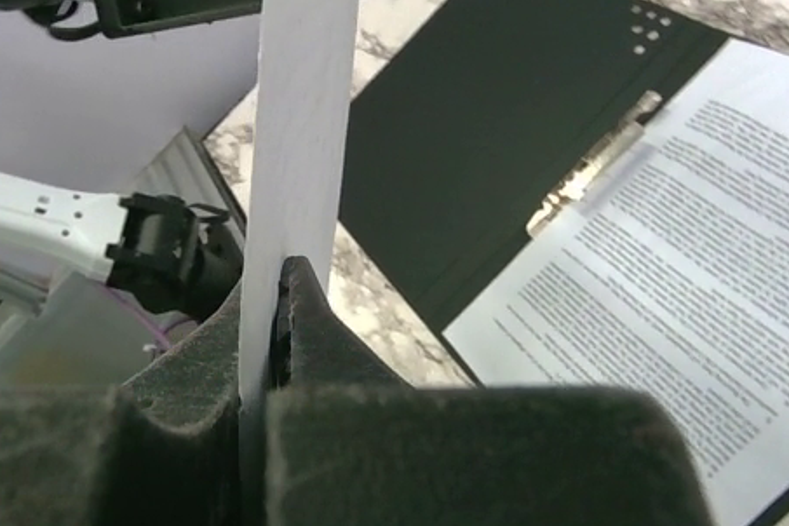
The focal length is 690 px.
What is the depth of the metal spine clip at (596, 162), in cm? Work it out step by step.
Physical size ≈ 13.6 cm
Endpoints: (528, 234), (661, 96)
Size in the image = √((661 − 528)² + (234 − 96)²) = 192 px
Distance = focal length × physical size / size in the image = 690 × 13.6 / 192 = 48.9 cm
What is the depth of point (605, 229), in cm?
46.9
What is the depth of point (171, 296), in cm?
59.1
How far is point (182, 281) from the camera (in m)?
0.58
